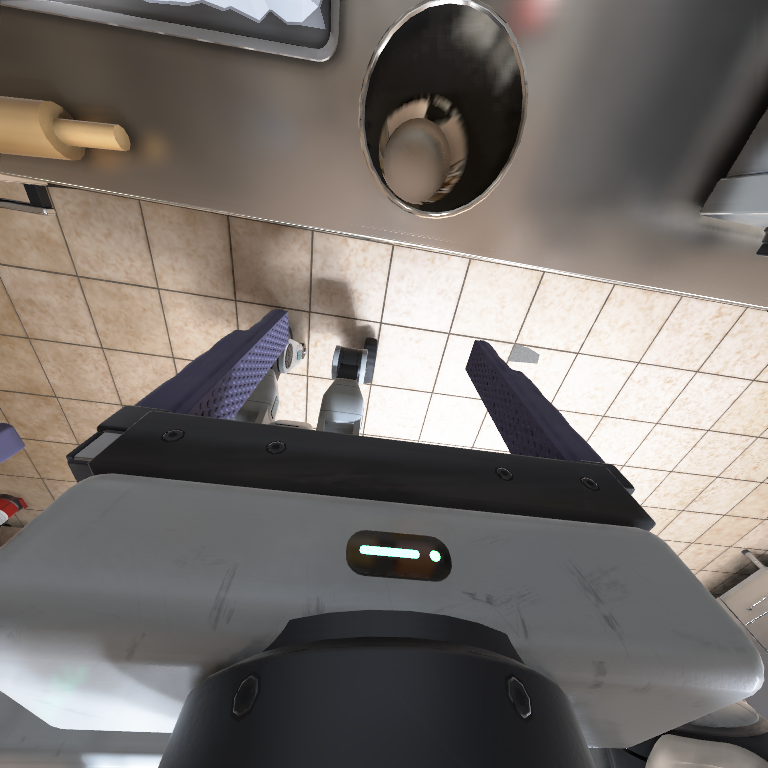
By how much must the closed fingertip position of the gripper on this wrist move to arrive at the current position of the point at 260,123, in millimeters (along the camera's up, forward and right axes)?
(260, 119, -136)

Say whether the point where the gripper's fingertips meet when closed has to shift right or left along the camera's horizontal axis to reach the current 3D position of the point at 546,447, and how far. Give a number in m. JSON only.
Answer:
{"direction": "right", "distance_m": 0.066}

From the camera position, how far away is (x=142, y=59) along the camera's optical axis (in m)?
0.299

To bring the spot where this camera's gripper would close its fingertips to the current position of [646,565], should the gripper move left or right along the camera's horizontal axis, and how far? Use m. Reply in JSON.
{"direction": "right", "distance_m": 0.055}

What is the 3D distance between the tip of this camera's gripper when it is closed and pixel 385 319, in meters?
1.172

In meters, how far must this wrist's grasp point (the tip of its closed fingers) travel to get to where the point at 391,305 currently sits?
1.156

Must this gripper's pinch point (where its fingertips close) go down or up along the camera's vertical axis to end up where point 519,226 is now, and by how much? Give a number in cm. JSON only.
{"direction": "up", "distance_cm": 17.3}

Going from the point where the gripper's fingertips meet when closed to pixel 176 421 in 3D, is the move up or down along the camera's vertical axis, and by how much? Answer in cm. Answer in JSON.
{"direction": "down", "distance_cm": 4.0}

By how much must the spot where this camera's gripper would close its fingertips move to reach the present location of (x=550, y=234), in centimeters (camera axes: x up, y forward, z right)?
(16.5, 17.5, 22.0)

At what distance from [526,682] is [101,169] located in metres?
0.551

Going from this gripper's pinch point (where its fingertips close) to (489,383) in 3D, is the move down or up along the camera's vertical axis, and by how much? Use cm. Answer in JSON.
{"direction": "down", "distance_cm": 3.0}

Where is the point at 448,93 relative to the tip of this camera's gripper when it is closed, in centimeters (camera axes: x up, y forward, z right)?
(23.0, 5.5, 5.9)

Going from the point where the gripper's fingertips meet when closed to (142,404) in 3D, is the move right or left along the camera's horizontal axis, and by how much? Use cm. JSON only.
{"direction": "left", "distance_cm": 7.5}

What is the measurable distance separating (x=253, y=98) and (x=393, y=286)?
3.228 feet

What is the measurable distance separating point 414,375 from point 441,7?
1340 millimetres

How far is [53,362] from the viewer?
1.446 m

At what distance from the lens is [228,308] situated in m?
1.318

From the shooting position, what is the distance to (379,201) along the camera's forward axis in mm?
362

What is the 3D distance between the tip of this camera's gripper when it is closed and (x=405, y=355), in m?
1.242

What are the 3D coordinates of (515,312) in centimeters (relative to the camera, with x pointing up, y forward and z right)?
(32.7, 133.4, 60.2)
